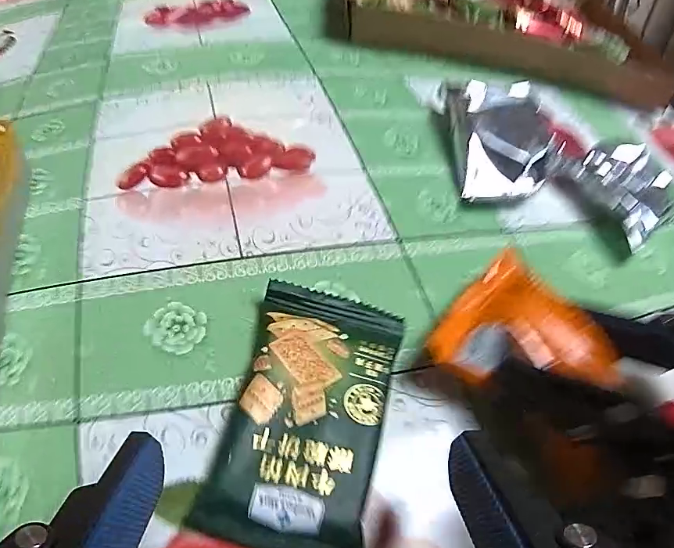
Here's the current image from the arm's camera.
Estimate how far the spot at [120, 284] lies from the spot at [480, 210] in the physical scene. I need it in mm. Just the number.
171

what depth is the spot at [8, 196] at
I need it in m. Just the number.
0.167

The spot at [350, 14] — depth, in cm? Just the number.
31.9

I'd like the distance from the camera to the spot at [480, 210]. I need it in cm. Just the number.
23.5

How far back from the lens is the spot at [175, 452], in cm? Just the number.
14.1

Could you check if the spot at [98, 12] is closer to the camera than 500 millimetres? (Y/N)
Y

